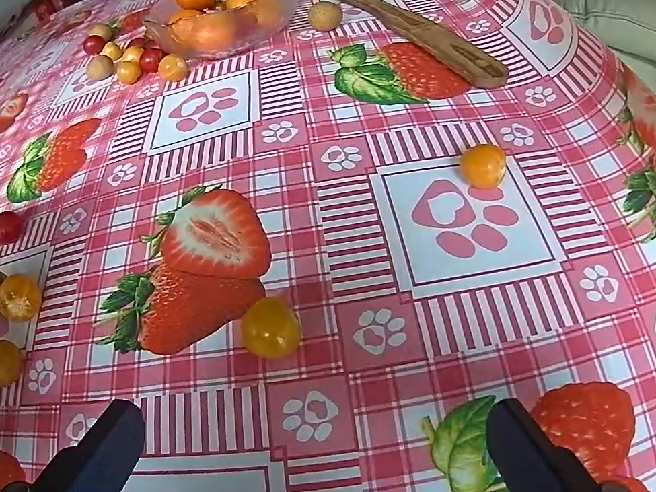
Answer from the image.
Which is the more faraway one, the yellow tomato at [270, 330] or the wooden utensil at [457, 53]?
the wooden utensil
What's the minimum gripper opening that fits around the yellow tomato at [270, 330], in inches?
0.8 in
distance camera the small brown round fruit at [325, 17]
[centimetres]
26.2 cm
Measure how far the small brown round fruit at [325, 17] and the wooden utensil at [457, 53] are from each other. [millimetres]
105 mm
